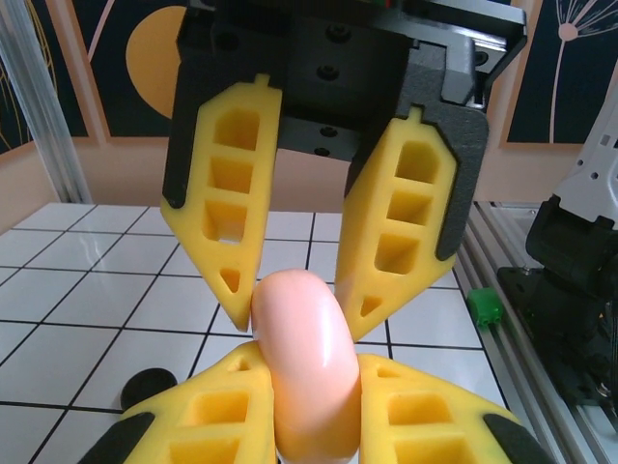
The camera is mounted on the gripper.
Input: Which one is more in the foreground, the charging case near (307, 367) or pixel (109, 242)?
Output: the charging case near (307, 367)
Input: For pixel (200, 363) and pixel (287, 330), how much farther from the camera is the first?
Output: 309 millimetres
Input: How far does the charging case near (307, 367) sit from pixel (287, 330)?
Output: 9 millimetres
